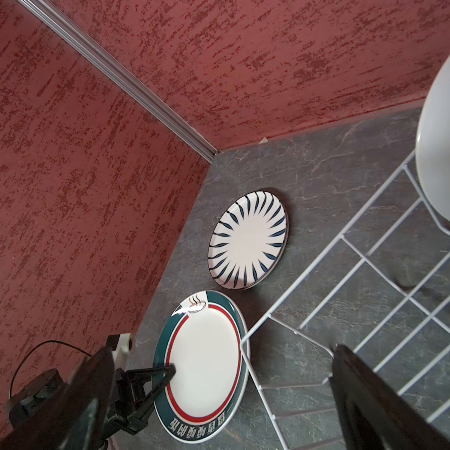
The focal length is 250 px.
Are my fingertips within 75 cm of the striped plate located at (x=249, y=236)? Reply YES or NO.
YES
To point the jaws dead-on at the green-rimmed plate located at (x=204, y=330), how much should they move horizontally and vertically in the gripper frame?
left: 2.2 cm and down: 28.0 cm
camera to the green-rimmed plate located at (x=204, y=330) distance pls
44.8 cm
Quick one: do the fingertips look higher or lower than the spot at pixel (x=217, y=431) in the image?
higher
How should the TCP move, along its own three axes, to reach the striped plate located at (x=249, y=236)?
right: 6.7 cm, down: 17.5 cm and forward: 38.2 cm
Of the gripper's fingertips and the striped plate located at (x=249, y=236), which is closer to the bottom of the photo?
the gripper's fingertips
